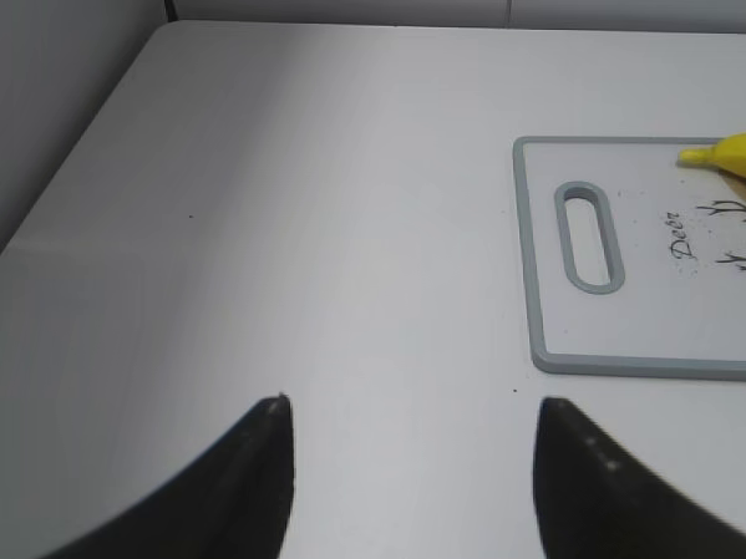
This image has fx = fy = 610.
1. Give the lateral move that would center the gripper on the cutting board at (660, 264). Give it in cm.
Right 17.8 centimeters.
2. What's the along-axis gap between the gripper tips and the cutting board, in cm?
30.8 centimeters.
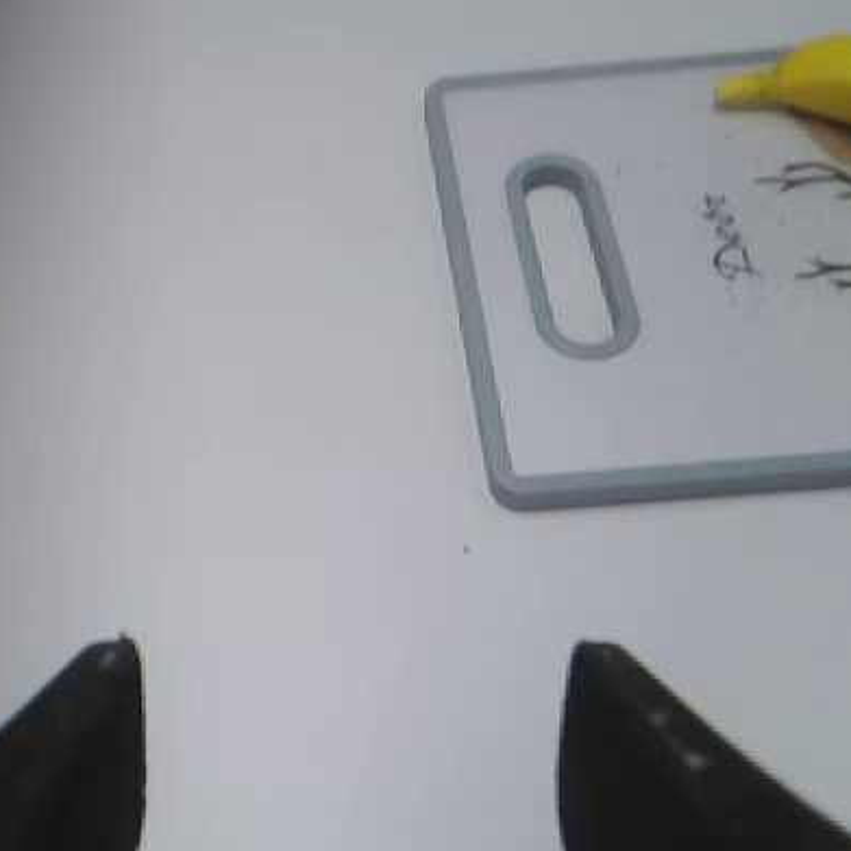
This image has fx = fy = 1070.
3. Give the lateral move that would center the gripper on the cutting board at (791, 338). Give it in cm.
Right 17.2 centimeters.
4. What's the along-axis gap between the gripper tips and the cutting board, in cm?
29.7 centimeters.
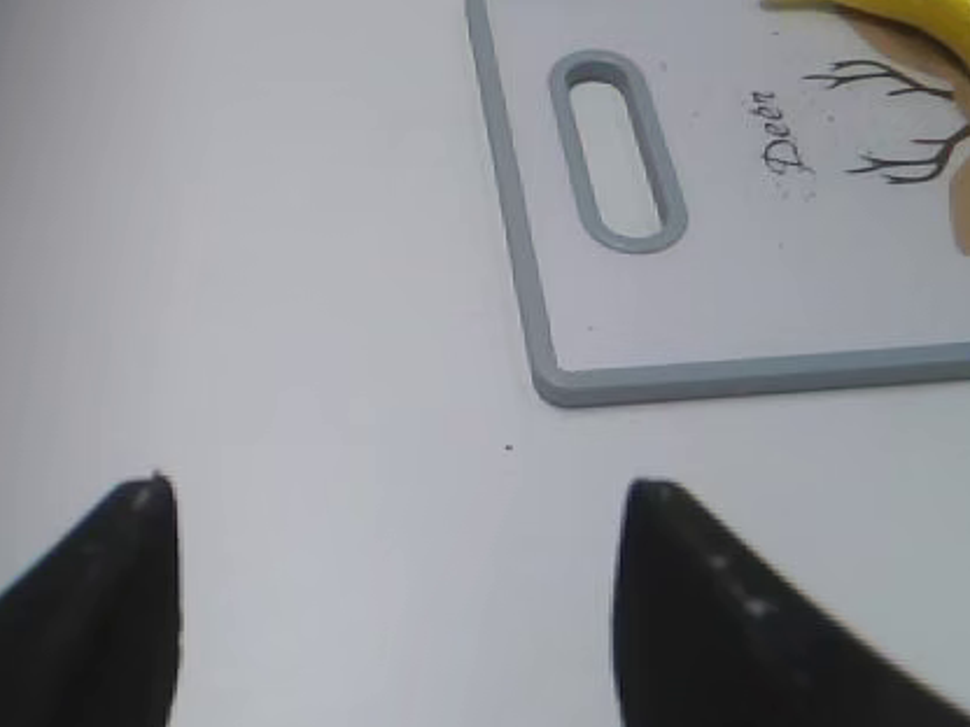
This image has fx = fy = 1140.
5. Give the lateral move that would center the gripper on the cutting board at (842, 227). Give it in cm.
Right 17.0 centimeters.
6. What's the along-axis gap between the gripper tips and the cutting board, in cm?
30.5 centimeters.
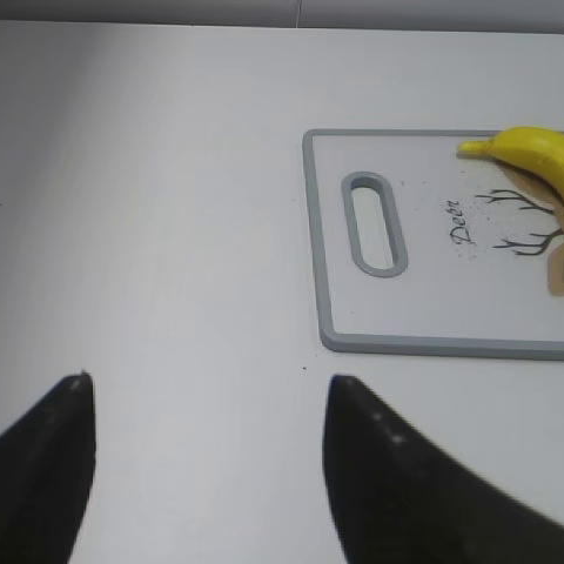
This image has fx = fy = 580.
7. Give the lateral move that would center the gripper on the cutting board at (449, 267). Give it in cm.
Right 17.9 centimeters.
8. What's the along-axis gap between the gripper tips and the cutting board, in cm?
29.5 centimeters.
